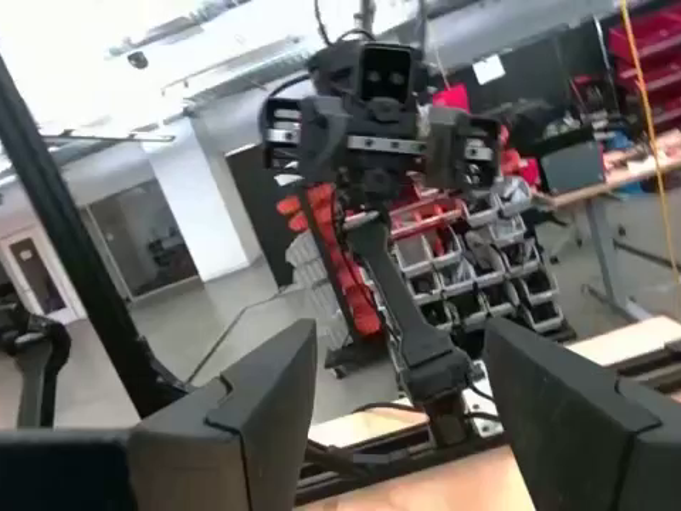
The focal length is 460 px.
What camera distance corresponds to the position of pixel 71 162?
5.168 metres

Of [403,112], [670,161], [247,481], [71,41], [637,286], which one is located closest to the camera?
[247,481]

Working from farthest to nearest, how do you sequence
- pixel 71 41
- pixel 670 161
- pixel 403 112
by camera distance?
pixel 71 41 → pixel 670 161 → pixel 403 112

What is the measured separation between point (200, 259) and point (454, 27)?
367.7 centimetres

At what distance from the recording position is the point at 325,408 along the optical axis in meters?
2.523

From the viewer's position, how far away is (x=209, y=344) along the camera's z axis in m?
4.064

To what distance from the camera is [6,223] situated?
484.7cm

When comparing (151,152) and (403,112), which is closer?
(403,112)

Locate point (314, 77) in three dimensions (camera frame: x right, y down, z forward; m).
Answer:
(-0.024, -0.168, 0.434)

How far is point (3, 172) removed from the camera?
15.660ft

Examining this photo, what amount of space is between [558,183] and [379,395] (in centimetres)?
138.4

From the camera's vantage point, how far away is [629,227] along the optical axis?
11.468 ft

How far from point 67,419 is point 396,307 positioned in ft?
12.501

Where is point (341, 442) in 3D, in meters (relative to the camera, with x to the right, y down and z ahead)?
(0.002, 0.296, 0.724)

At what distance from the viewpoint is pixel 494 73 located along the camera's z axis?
4.141 metres

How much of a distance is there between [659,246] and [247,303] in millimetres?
3725

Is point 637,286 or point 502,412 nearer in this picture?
point 502,412

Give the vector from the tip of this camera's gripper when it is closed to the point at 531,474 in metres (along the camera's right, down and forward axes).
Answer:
(0.021, 0.021, -0.027)

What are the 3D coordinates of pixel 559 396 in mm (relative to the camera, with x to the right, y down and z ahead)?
(35, 22, 71)

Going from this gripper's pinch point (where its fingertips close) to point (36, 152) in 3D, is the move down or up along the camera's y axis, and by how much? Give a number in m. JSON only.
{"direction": "up", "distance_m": 0.141}

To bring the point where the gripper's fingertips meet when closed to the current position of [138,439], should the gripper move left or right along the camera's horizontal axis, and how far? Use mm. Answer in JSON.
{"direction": "left", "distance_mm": 30}

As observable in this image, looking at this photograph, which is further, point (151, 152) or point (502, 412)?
point (151, 152)

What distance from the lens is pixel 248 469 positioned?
6.1 centimetres

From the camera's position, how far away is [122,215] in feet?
17.354

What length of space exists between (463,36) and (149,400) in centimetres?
446.3

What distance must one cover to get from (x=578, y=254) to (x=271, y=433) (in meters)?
3.690

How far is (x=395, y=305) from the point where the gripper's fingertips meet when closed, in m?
0.528
